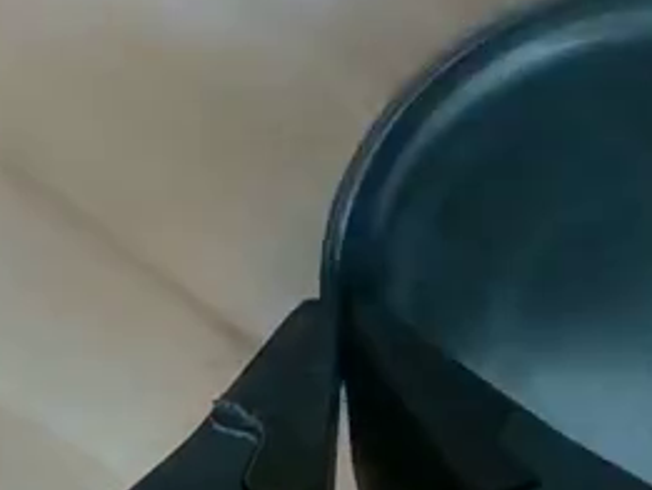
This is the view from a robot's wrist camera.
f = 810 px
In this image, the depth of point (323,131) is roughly 13.0cm.
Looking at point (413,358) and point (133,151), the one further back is point (133,151).
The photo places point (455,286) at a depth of 13.4cm.
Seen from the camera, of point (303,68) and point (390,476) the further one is point (303,68).
